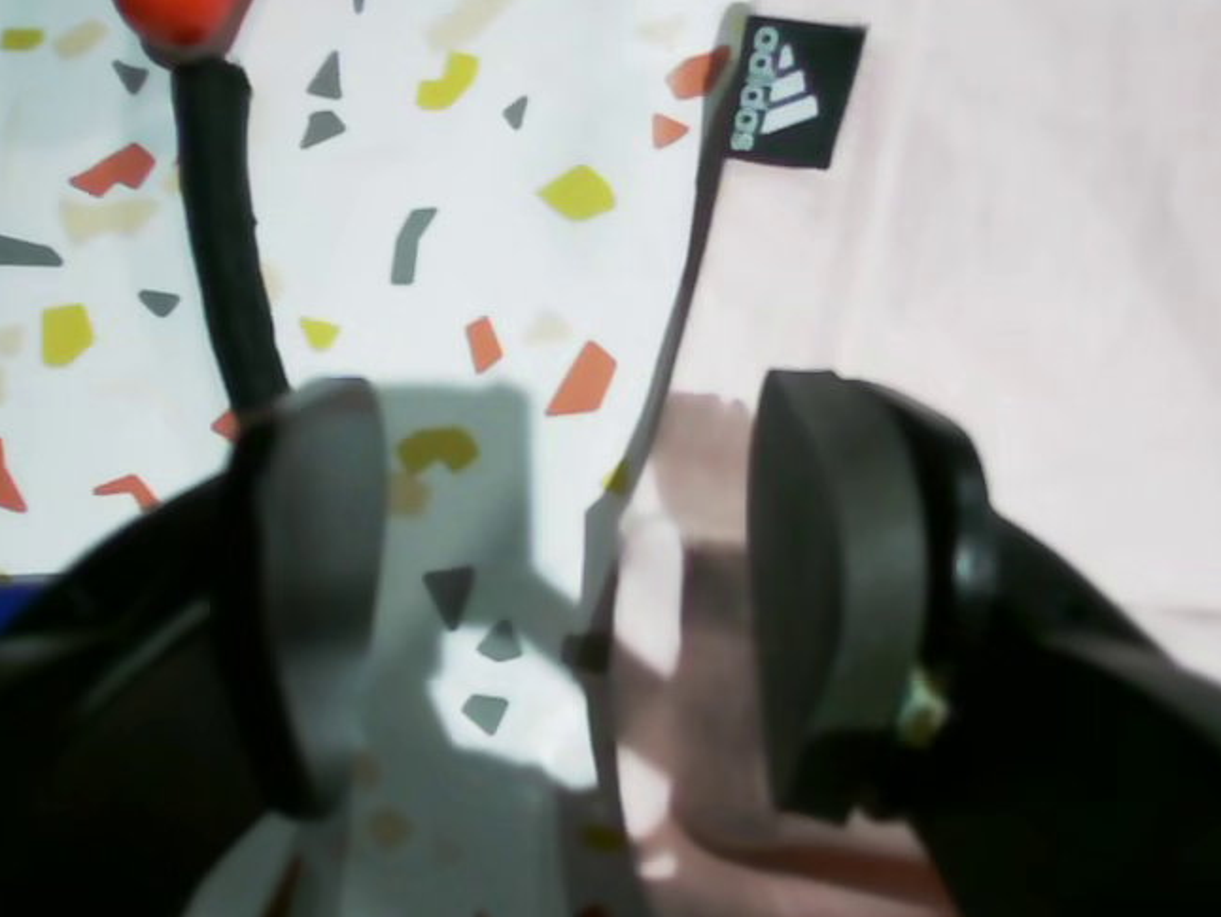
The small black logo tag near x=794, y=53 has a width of 1.7 cm.
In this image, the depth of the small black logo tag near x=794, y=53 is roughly 16.2 cm.
